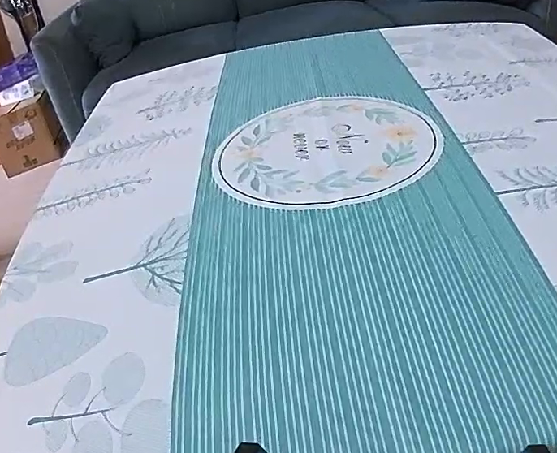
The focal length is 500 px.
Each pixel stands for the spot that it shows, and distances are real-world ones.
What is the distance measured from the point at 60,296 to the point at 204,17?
2.10 meters

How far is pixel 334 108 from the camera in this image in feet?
1.62

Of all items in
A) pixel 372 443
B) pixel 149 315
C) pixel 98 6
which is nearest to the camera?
pixel 372 443

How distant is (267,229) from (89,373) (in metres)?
0.16

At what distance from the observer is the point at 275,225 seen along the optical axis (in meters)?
0.36

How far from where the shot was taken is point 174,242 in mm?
367

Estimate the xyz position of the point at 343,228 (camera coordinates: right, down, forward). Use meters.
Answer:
(0.044, 0.001, 0.343)

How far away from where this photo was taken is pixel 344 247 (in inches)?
12.91

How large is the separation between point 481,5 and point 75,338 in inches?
85.83

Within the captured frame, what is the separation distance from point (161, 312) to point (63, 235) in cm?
15.5

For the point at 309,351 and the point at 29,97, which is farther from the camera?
the point at 29,97

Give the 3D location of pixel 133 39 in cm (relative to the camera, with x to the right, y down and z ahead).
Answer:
(-68.5, -85.4, 210.2)

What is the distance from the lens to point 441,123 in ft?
1.45

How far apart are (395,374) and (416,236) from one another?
110 mm

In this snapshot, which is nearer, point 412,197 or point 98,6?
point 412,197

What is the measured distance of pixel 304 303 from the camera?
0.969ft

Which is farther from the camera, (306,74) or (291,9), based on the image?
(291,9)

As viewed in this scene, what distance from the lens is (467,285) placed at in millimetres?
282

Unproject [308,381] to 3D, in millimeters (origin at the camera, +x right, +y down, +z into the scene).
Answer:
(14, 81, 253)

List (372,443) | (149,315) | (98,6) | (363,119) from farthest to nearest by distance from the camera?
(98,6) > (363,119) > (149,315) > (372,443)

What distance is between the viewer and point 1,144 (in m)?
2.31

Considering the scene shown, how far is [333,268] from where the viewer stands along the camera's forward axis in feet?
1.03

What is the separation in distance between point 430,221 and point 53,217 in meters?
0.33
